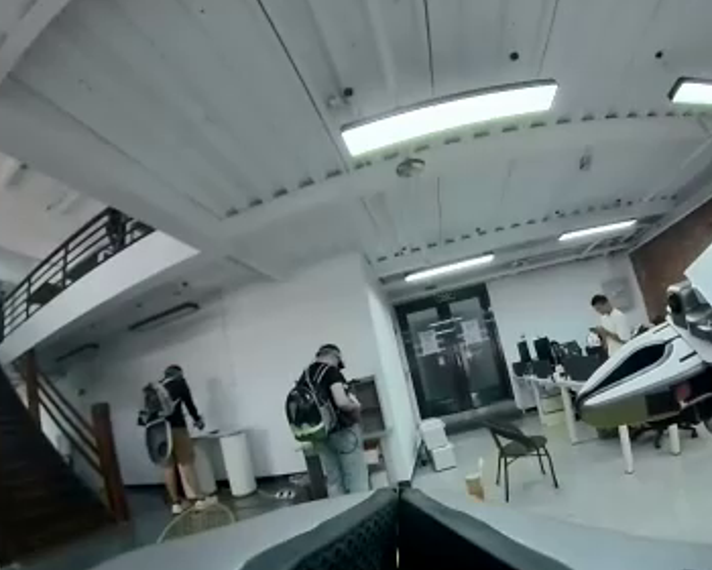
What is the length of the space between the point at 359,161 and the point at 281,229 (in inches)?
42.64

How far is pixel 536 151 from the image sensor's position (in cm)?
221.7

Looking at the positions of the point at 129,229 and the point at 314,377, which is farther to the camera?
the point at 129,229

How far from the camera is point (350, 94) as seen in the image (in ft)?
5.89

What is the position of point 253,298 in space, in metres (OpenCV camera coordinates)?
(-1.314, 0.149, 3.893)

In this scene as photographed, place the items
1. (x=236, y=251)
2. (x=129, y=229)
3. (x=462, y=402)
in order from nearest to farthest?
1. (x=236, y=251)
2. (x=129, y=229)
3. (x=462, y=402)

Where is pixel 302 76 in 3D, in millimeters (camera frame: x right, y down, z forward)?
(-319, -1179, 1620)

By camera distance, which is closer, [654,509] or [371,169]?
[654,509]

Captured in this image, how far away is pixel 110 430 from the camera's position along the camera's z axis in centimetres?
266.0

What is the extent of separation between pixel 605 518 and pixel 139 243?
464.3cm

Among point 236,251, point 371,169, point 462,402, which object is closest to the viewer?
point 371,169

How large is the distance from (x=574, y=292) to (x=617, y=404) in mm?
5282

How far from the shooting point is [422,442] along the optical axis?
160.13 inches

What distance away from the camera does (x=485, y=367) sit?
4327 millimetres

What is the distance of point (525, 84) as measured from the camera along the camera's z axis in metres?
1.38

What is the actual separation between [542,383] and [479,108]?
3630 millimetres

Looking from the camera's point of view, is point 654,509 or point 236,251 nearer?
point 654,509

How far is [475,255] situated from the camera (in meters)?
3.79

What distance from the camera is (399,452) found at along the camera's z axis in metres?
2.98

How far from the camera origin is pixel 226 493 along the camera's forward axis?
294.9cm

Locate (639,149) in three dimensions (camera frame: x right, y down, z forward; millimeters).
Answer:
(2887, -1573, 2392)

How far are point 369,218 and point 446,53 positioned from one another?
1.83 meters

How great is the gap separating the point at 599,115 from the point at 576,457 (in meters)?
3.21
